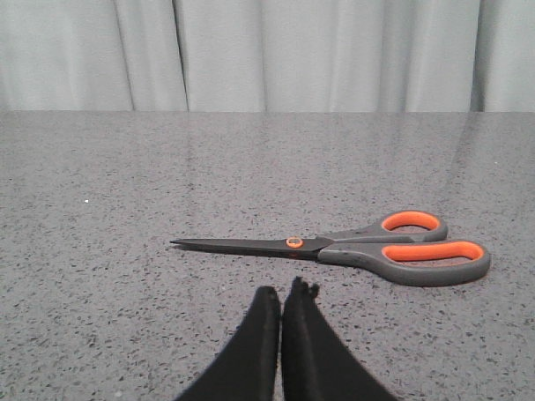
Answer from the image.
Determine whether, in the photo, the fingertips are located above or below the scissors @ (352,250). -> below
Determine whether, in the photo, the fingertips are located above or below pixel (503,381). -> above
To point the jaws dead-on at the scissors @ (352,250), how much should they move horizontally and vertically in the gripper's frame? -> 4.6 cm right, 5.8 cm down
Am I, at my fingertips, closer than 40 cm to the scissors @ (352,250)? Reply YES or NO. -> YES
